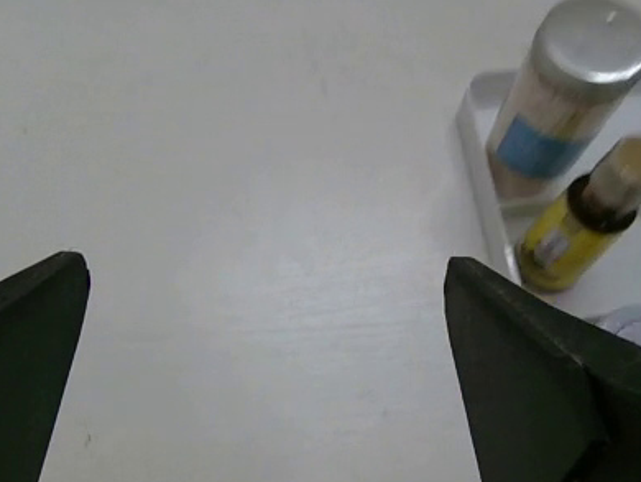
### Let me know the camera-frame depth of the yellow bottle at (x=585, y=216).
347 millimetres

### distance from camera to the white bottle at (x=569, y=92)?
343 millimetres

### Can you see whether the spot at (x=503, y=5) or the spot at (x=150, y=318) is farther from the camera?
the spot at (x=503, y=5)

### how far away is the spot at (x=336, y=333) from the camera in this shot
436 millimetres

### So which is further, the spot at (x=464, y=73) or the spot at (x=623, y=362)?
the spot at (x=464, y=73)

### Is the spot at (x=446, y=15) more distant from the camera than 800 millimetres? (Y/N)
N

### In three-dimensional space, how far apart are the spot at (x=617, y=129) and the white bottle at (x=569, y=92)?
171 millimetres

